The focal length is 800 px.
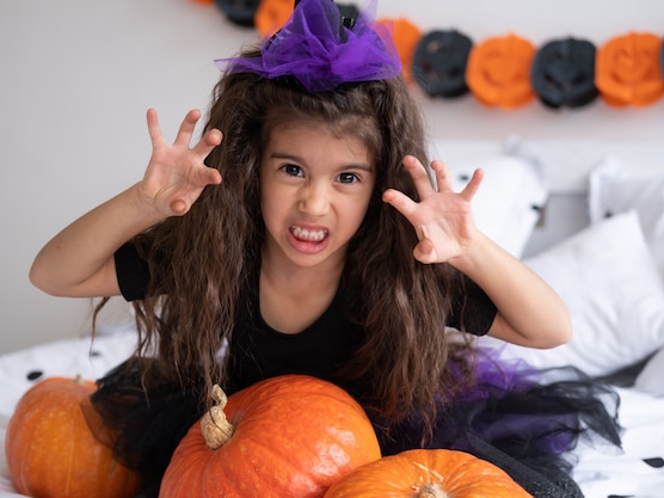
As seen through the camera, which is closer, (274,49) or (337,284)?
(274,49)

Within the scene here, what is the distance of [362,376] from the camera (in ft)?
3.90

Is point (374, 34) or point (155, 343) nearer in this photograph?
point (374, 34)

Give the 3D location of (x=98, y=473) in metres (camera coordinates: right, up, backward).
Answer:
(-0.33, -0.32, -1.16)

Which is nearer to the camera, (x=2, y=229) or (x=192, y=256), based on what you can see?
(x=192, y=256)

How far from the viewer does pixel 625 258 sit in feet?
5.64

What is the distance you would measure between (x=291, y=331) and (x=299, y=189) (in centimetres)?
27

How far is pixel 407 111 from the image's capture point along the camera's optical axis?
1.12m

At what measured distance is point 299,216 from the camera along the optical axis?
1.06 m

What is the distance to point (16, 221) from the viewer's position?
269cm

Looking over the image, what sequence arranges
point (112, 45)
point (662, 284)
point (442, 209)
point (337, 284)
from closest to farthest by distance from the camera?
point (442, 209) < point (337, 284) < point (662, 284) < point (112, 45)

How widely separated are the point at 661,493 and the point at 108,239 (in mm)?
850

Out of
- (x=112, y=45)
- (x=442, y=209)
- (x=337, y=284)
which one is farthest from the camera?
(x=112, y=45)

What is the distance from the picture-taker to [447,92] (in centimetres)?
215

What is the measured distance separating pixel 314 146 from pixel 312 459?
0.40 meters

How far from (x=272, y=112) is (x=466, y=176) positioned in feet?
3.04

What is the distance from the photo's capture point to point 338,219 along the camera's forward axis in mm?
1073

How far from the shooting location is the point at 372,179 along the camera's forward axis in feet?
3.67

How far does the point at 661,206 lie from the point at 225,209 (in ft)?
3.75

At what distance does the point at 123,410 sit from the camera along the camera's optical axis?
1.22m

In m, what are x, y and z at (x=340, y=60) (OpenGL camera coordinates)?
(0.01, 0.24, -1.01)

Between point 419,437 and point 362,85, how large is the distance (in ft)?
1.61

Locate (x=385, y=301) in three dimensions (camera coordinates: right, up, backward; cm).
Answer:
(8, -8, -115)
